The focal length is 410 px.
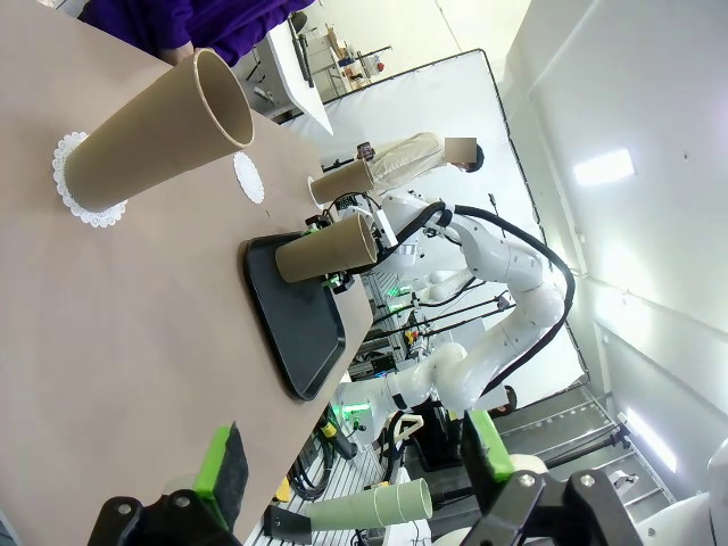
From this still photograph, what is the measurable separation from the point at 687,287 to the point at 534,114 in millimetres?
2800

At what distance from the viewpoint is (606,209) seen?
3.031 metres

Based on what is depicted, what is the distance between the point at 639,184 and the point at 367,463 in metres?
2.621

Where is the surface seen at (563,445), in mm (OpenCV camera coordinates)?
(1959, 1547, 3372)

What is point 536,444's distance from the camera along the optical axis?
11.815 feet

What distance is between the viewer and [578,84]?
9.210 ft

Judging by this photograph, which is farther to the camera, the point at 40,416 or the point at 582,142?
the point at 582,142

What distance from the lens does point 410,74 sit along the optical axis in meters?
4.139

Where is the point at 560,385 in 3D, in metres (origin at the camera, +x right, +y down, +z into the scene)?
(2.067, 1.045, 3.771)

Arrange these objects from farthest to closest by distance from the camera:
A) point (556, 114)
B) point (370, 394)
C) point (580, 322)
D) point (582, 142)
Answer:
point (580, 322), point (556, 114), point (582, 142), point (370, 394)

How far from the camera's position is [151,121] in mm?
250

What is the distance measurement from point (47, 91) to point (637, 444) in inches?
156.73

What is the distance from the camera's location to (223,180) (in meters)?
0.589

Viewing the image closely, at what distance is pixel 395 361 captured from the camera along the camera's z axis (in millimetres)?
2495

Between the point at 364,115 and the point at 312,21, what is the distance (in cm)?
170.2

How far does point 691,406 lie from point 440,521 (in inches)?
84.14

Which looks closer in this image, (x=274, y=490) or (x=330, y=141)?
(x=274, y=490)

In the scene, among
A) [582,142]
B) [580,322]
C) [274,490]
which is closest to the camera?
[274,490]

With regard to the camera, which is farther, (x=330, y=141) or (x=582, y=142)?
(x=330, y=141)

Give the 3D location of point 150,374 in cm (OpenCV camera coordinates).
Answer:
(-18.2, 8.1, 32.7)

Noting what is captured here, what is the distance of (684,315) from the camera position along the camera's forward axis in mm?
2123

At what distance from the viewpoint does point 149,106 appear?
24.8 centimetres

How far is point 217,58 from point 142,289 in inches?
8.54
